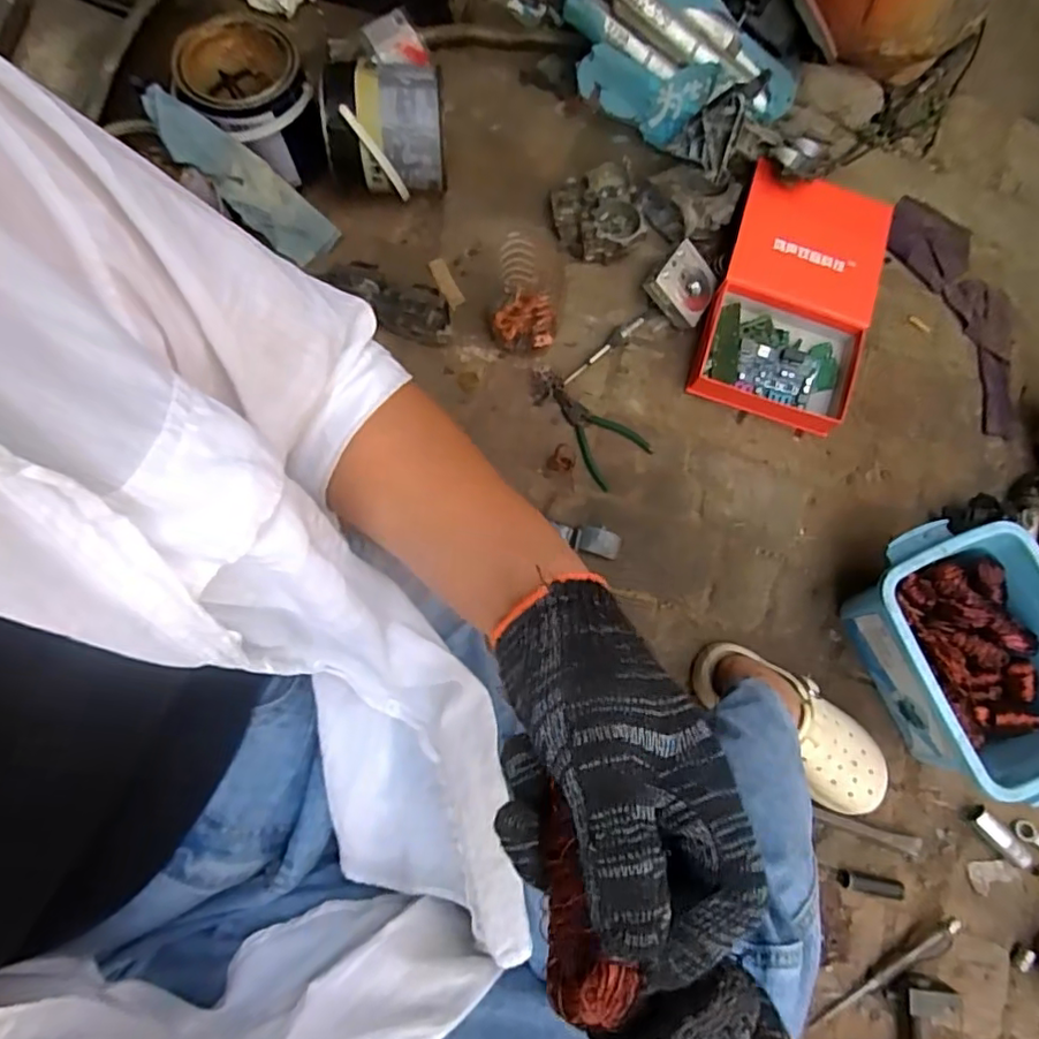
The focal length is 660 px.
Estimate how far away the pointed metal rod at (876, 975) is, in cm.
73.7
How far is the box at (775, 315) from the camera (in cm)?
89.7
